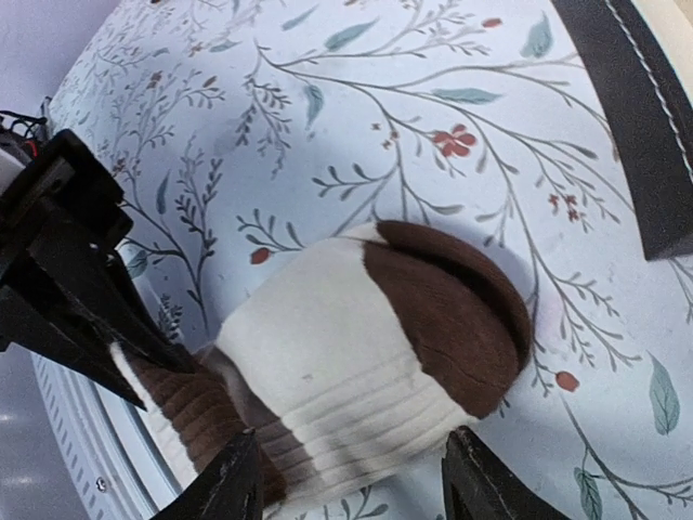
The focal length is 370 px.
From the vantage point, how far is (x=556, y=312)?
102mm

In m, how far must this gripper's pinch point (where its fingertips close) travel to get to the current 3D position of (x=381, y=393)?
0.019

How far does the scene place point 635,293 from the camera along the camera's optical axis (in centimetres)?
9.2

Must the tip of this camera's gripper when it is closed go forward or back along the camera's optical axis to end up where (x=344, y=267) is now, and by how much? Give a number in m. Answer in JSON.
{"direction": "forward", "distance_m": 0.020}

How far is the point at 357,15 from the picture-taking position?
16.7cm

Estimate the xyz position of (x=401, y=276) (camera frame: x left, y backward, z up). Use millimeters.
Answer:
(-15, -104, -5)

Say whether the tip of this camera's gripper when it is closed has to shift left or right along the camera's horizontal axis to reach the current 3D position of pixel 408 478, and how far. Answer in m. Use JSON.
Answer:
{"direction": "right", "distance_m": 0.019}

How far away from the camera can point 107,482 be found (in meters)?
0.164

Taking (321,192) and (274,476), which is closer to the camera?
(274,476)

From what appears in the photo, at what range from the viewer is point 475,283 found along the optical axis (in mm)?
97

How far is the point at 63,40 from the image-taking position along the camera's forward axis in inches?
16.02

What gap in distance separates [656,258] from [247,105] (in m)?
0.195

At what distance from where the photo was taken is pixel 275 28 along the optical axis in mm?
193

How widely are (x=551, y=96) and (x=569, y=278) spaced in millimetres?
70

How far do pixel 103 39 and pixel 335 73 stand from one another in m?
0.444

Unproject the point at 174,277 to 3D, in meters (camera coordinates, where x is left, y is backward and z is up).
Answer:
(0.088, -0.174, -0.010)

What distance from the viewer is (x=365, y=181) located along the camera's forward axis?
141mm

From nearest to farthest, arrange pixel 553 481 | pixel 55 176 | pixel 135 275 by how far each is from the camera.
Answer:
pixel 553 481 < pixel 55 176 < pixel 135 275

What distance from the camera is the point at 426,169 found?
131mm

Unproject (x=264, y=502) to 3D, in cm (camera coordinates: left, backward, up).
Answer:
(2.5, -9.4, -7.5)

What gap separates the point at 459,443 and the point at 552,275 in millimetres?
59

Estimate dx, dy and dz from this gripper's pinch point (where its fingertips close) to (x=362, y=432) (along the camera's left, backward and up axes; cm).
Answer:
(-0.3, -1.1, -0.1)

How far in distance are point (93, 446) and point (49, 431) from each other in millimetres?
86

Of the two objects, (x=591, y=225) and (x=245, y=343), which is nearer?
(x=591, y=225)

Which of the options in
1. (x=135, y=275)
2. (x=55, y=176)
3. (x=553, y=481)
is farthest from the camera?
(x=135, y=275)

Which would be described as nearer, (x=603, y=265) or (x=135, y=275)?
(x=603, y=265)
